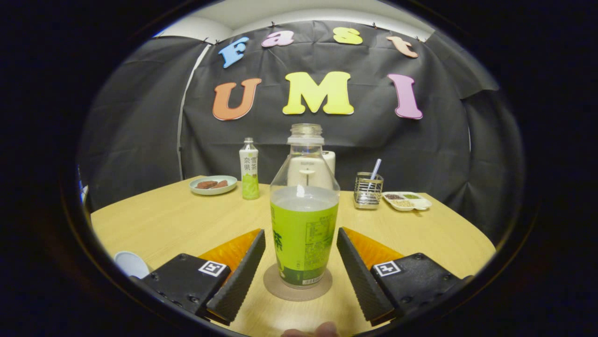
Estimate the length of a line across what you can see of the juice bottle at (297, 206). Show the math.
True size ≈ 5.7 cm
Edge pixels: (270, 206), (337, 206)
Size in pixels = 337 − 270 = 67 px
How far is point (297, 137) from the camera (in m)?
0.13
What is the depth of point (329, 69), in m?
0.59
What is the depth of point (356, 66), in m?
0.56
